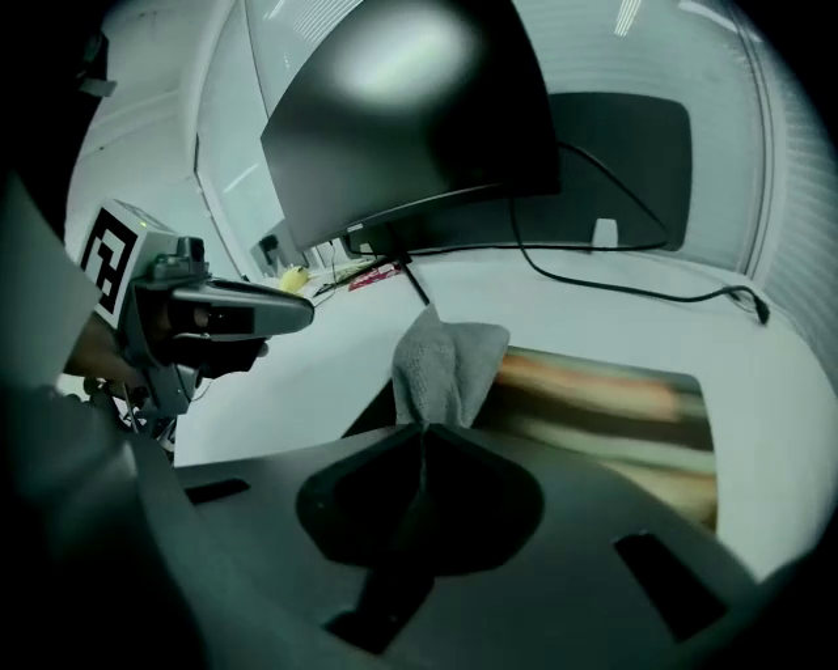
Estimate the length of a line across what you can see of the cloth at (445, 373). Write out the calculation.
Real span ~ 7.4 cm
Edge pixels: (394, 357), (490, 388)
Span in pixels = sqrt((490 - 394)**2 + (388 - 357)**2) = 101 px
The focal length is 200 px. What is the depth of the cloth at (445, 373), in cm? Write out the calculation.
Depth = focal length * real span / span in pixels = 200 * 7.4 / 101 = 14.7 cm
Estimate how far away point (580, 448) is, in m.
0.083
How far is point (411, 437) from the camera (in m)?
0.094
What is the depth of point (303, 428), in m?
0.151
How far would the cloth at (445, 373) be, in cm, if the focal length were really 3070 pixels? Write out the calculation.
Depth = focal length * real span / span in pixels = 3070 * 7.4 / 101 = 224.9 cm
